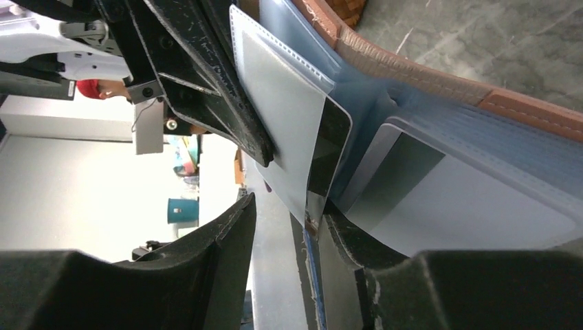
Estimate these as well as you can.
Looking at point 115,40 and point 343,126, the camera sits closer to point 343,126.
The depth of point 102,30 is 24.9 cm.
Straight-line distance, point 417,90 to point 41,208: 354.5 cm.
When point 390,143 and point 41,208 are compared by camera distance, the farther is point 41,208.
